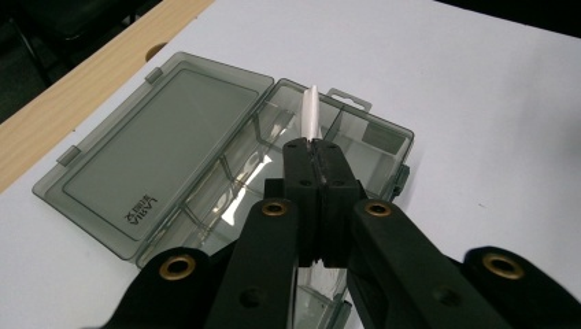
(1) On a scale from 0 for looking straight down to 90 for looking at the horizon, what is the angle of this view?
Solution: about 29°
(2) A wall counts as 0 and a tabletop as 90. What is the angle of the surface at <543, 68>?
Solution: about 90°
